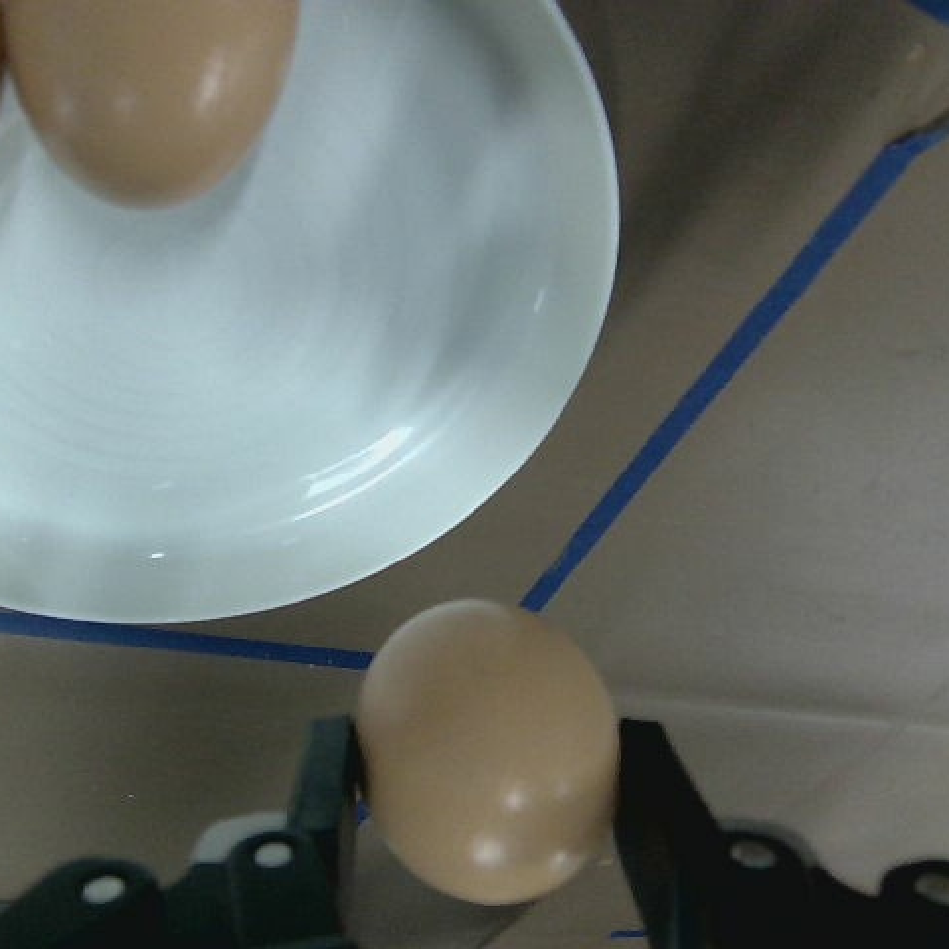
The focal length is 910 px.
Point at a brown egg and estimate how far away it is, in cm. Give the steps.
Position in the image: (149, 97)
Edge pixels: (22, 102), (273, 102)
Size in pixels = 273 - 22 = 251 px
Real size ≈ 3.9 cm
Distance = focal length * real size / size in pixels = 910 * 3.9 / 251 = 14.1 cm
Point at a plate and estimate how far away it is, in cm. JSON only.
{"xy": [62, 404], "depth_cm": 21.6}
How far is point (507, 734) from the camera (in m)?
0.129
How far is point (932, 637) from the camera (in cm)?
38.5
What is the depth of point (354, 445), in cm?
24.3
